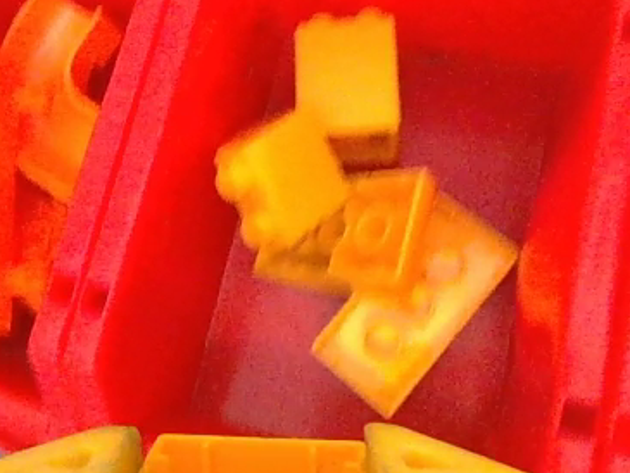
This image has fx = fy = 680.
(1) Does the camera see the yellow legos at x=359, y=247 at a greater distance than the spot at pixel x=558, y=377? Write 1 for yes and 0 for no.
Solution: 1
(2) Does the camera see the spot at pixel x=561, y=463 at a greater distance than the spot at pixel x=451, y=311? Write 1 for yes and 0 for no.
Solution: 0
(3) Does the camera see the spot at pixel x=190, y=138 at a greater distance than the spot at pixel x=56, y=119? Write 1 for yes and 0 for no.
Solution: 0
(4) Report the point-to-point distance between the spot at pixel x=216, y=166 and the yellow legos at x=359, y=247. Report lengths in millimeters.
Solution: 52 mm
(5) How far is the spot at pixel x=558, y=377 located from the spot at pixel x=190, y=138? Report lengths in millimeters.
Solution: 110 mm
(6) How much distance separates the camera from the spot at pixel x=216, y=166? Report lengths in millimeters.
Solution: 210 mm
